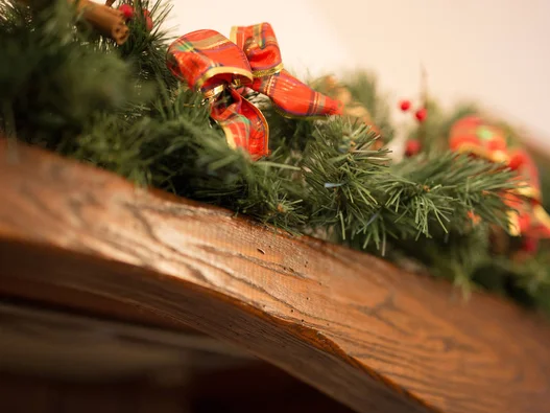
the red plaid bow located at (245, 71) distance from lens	506 mm
